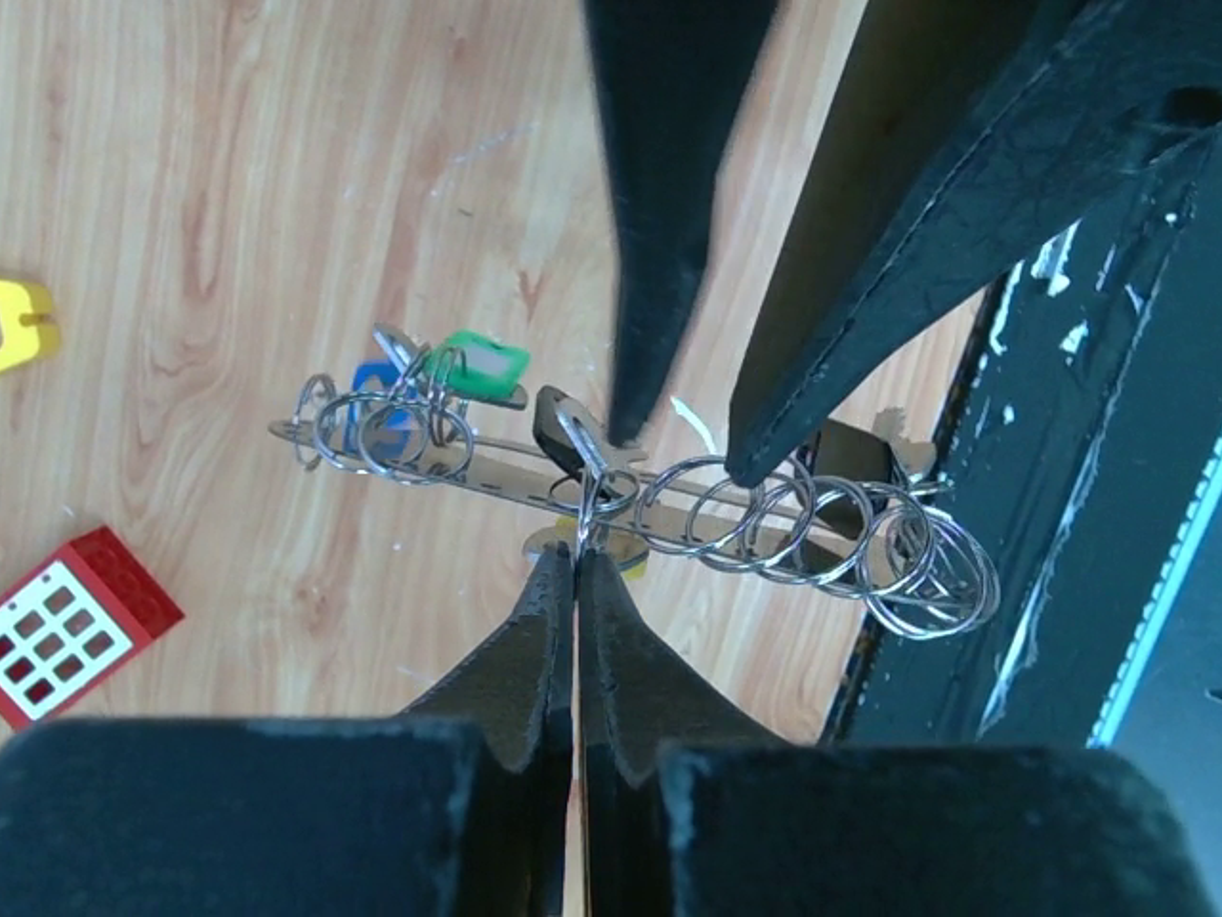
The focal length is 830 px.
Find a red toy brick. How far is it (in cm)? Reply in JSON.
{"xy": [84, 610], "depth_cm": 40.3}
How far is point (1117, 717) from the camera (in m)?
0.416
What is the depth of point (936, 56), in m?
0.094
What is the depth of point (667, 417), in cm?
39.9
